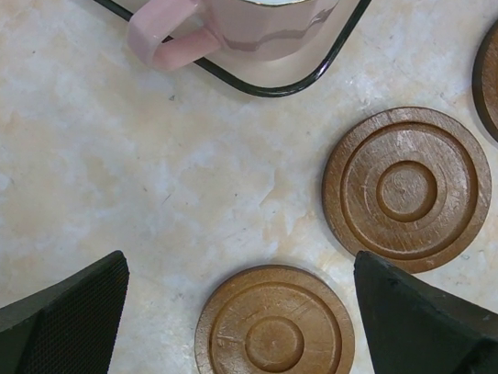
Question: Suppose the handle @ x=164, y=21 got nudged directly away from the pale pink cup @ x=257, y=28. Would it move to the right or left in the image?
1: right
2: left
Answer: 2

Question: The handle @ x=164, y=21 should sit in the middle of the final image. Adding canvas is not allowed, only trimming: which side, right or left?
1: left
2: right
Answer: 2

